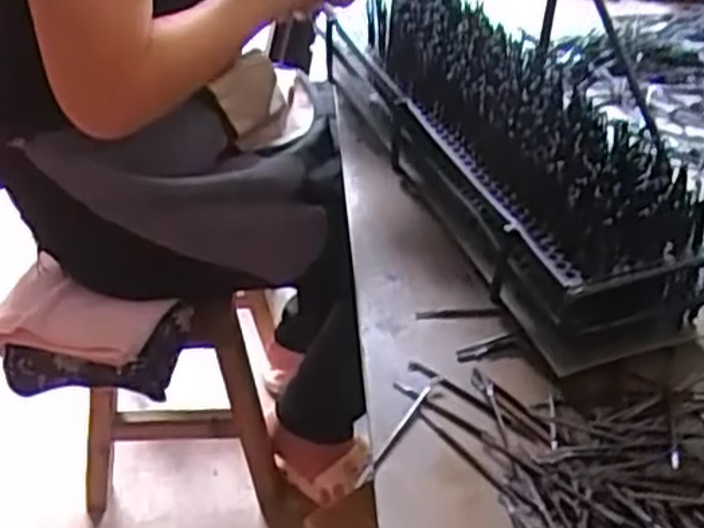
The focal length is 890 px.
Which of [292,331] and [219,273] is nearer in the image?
[219,273]

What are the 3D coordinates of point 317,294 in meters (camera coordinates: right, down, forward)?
(-0.047, 0.042, 1.216)

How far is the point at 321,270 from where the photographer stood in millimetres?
1168

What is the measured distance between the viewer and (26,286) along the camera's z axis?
1.067 meters

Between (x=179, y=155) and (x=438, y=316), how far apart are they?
390 millimetres

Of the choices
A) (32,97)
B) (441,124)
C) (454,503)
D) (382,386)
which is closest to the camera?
(454,503)

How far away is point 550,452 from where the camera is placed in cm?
60.5

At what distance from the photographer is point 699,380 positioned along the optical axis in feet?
2.187

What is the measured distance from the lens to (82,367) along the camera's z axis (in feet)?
3.313

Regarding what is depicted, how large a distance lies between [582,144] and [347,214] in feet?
0.903

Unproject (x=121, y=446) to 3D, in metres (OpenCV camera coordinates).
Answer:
(-0.342, 0.271, 1.329)

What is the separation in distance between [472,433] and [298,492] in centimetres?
66.6

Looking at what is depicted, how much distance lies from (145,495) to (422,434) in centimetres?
79.2

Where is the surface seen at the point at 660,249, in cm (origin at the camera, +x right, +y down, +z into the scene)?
(22.2, -1.1, 64.0)

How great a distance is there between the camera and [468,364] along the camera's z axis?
676mm

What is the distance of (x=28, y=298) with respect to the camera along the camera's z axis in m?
1.048

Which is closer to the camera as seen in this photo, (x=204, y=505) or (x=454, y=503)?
(x=454, y=503)

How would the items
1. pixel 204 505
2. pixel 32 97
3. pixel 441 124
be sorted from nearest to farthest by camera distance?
pixel 441 124, pixel 32 97, pixel 204 505

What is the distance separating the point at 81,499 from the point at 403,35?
2.577ft

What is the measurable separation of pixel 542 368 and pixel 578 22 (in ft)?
2.028

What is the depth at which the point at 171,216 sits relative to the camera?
0.907 metres

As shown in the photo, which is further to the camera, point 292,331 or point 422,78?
point 292,331

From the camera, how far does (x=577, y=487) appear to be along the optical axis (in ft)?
1.895
